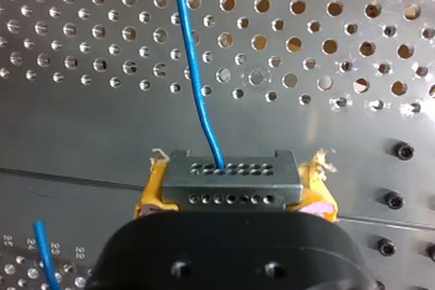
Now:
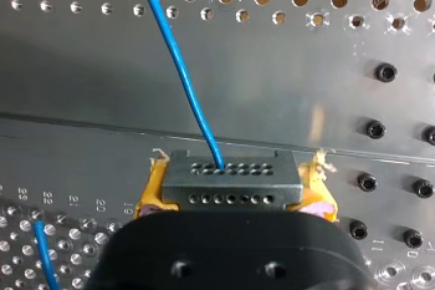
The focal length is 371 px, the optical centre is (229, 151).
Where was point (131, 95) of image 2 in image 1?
hidden
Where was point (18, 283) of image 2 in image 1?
out of view
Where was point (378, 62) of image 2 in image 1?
[396, 141]
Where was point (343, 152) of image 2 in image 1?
[364, 219]
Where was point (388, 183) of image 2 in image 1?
[406, 248]
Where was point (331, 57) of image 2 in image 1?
[353, 135]
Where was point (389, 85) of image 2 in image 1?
[407, 162]
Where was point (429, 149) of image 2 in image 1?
out of view
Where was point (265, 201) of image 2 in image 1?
moved
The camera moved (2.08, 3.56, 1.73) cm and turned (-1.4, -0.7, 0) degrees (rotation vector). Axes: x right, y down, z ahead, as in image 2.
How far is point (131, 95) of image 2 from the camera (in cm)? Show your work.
Match in image 1: hidden, so can't triangulate
Depth ≈ 22.9 cm
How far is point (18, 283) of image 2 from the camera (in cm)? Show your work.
Match in image 1: out of view, so can't triangulate
Depth ≈ 28.8 cm
